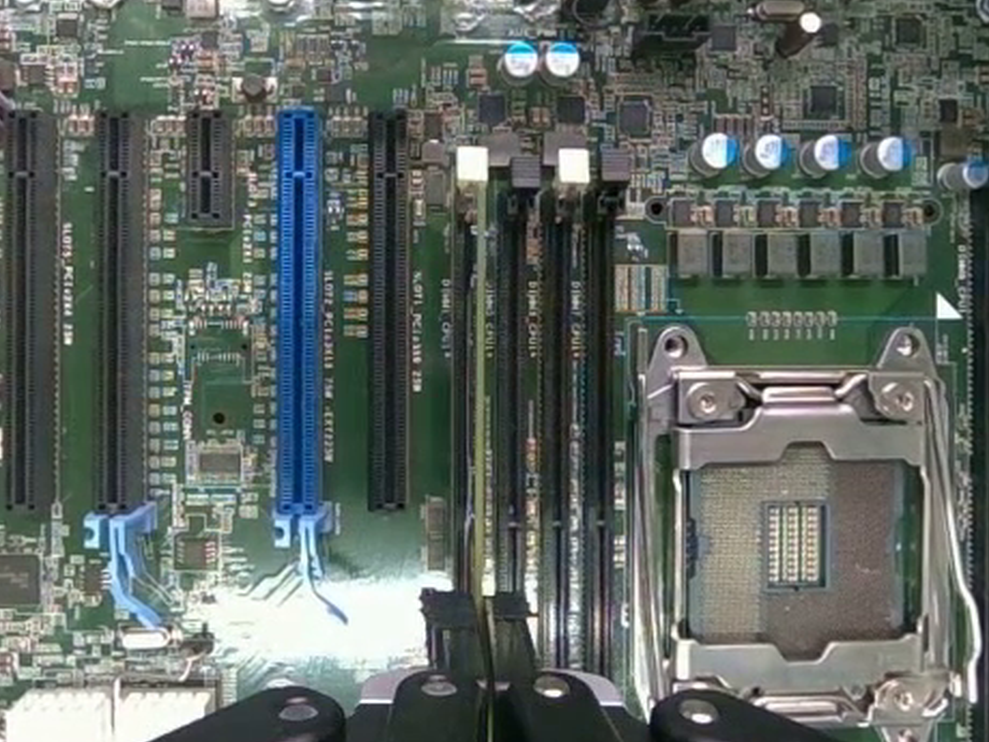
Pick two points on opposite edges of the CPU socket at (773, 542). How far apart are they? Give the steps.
Physical size ≈ 8.0 cm
Endpoints: (632, 541), (959, 544)
Apparent size = √((959 − 632)² + (544 − 541)²) = 327 px
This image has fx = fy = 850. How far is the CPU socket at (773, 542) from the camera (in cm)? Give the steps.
Depth = focal length × physical size ÷ apparent size = 850 × 8.0 ÷ 327 = 20.8 cm
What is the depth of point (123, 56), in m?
0.201
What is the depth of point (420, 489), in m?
0.202
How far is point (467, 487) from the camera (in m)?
0.201
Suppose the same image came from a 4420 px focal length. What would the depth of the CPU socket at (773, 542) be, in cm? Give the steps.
Depth = focal length × physical size ÷ apparent size = 4420 × 8.0 ÷ 327 = 108.1 cm
